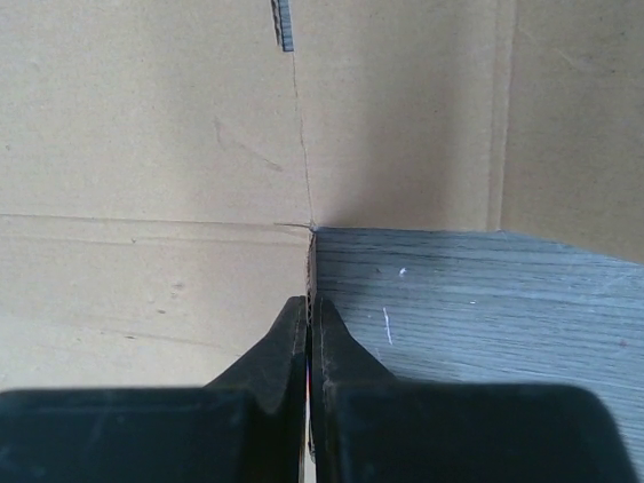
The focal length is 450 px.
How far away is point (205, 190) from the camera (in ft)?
0.58

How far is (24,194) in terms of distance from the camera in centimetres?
21.3

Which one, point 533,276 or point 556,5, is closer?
point 556,5

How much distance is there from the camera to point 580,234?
13.7 centimetres

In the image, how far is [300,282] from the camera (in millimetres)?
180

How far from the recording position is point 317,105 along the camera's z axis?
5.85 inches

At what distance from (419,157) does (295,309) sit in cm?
6.2

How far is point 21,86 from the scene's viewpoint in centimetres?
18.7

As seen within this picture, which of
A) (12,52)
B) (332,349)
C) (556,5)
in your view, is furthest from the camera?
(12,52)

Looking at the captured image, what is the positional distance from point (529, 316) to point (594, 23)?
8.9cm

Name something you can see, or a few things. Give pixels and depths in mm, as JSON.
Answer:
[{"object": "paper box", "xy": [126, 142], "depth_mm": 181}]

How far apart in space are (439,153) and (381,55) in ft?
0.11

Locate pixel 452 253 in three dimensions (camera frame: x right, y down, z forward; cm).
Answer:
(4.4, 0.4, 15.3)

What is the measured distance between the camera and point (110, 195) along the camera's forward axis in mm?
195

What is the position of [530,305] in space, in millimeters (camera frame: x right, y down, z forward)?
(70, 21, 152)

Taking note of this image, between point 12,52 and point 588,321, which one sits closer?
point 588,321

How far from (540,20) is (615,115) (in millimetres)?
33

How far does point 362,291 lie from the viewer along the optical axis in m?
0.17
